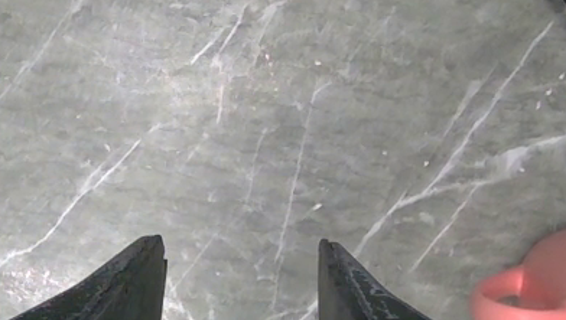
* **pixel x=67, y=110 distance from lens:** 32.7 cm.
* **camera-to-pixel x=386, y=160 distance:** 33.5 cm.
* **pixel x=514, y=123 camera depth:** 33.7 cm.
